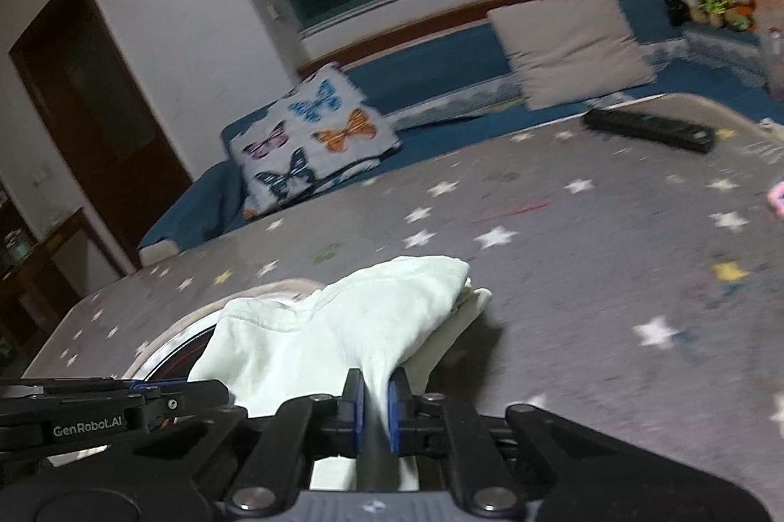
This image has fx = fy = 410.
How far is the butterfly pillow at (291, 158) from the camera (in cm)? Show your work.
Real size ≈ 58.3 cm
Endpoints: (247, 191), (366, 104)
Apparent size = √((366 - 247)² + (191 - 104)²) = 147 px
Distance = focal length · real size / apparent size = 410 · 58.3 / 147 = 162.6 cm
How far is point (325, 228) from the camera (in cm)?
46.1
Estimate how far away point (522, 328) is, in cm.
23.6
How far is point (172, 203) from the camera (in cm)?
227.1
